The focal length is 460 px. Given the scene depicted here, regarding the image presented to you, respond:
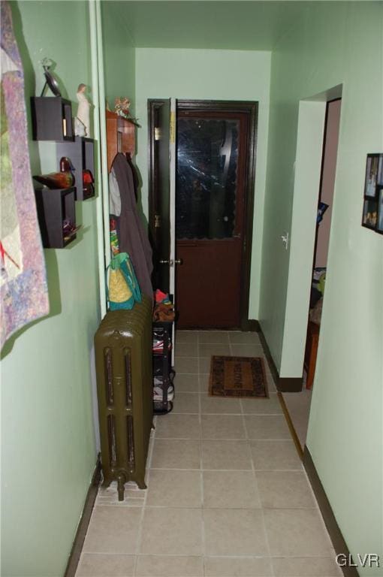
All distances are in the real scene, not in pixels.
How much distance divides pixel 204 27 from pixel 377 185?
2.22 m

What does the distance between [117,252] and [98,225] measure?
1.05 ft

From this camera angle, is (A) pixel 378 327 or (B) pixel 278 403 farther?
(B) pixel 278 403

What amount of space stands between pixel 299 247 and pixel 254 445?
4.50 ft

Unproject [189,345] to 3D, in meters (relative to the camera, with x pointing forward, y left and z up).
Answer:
(4.32, 0.02, -0.54)

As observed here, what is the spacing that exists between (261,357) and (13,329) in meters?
3.17

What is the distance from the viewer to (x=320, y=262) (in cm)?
420

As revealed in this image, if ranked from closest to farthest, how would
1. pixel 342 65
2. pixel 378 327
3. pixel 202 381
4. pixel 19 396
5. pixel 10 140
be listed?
pixel 10 140 < pixel 19 396 < pixel 378 327 < pixel 342 65 < pixel 202 381

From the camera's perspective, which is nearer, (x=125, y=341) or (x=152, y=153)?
(x=125, y=341)

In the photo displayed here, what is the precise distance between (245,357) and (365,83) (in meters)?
2.67

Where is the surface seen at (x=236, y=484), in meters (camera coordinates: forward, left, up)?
(2.56, -0.25, -1.10)

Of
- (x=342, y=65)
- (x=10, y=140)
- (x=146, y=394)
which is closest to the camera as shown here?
(x=10, y=140)

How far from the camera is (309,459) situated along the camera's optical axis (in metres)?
2.60

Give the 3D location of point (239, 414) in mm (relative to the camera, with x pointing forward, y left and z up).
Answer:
(3244, -343, -892)

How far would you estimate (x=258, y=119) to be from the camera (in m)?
4.08

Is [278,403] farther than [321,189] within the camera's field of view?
No

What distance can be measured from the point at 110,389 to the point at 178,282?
7.54ft

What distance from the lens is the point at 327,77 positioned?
2391 mm

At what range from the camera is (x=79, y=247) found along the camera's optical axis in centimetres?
212

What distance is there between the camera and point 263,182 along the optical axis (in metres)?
4.24

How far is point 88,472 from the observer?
2352 millimetres

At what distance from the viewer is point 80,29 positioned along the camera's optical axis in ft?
6.87

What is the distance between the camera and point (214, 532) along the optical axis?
2238 millimetres
